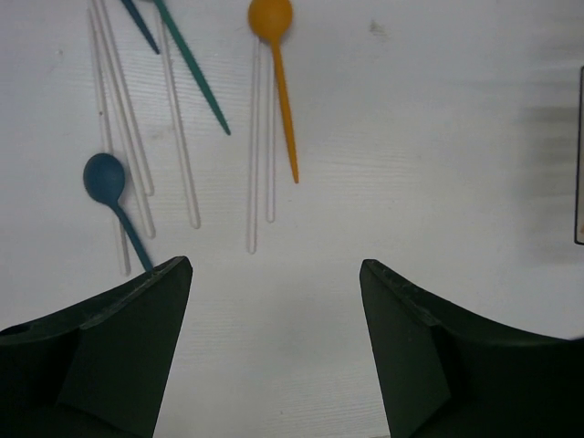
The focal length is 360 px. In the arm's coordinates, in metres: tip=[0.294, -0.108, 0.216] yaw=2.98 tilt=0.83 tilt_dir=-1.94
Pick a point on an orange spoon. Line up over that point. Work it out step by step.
Orange spoon: pixel (268, 15)
Spot straight below the gripper: (238, 226)
Offset right in the picture ≈ 0.027 m
Offset up in the picture ≈ 0.192 m
Picture right, in the arm's axes = (cos(yaw), sin(yaw)) = (cos(2.98), sin(2.98)) = (-0.987, 0.161)
Picture up, in the arm's axes = (-sin(yaw), cos(yaw)) = (-0.161, -0.987)
Move = offset right × picture right + offset up × picture up = 0.027 × (-0.987, 0.161) + 0.192 × (-0.161, -0.987) = (-0.058, -0.185) m
Target = tip + move = (0.294, -0.108) + (-0.058, -0.185) = (0.236, -0.293) m
Length of the move = √((-0.058)² + (-0.185)²) = 0.194 m
Lined up before moving (within 0.02 m)? 0.194 ≥ 0.02, so no
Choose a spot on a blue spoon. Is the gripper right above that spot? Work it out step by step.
Blue spoon: pixel (104, 177)
Spot straight below the gripper: (238, 226)
Offset right in the picture ≈ -0.114 m
Offset up in the picture ≈ 0.045 m
Picture right, in the arm's axes = (cos(yaw), sin(yaw)) = (cos(2.98), sin(2.98)) = (-0.987, 0.161)
Picture up, in the arm's axes = (-sin(yaw), cos(yaw)) = (-0.161, -0.987)
Move = offset right × picture right + offset up × picture up = -0.114 × (-0.987, 0.161) + 0.045 × (-0.161, -0.987) = (0.105, -0.063) m
Target = tip + move = (0.294, -0.108) + (0.105, -0.063) = (0.399, -0.171) m
Length of the move = √(0.105² + (-0.063)²) = 0.122 m
Lined up (within 0.02 m)? 0.122 ≥ 0.02, so no
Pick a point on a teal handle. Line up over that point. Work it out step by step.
Teal handle: pixel (177, 40)
Spot straight below the gripper: (238, 226)
Offset right in the picture ≈ -0.053 m
Offset up in the picture ≈ 0.168 m
Picture right, in the arm's axes = (cos(yaw), sin(yaw)) = (cos(2.98), sin(2.98)) = (-0.987, 0.161)
Picture up, in the arm's axes = (-sin(yaw), cos(yaw)) = (-0.161, -0.987)
Move = offset right × picture right + offset up × picture up = -0.053 × (-0.987, 0.161) + 0.168 × (-0.161, -0.987) = (0.025, -0.174) m
Target = tip + move = (0.294, -0.108) + (0.025, -0.174) = (0.319, -0.282) m
Length of the move = √(0.025² + (-0.174)²) = 0.176 m
Lined up before moving (within 0.02 m)? 0.176 ≥ 0.02, so no
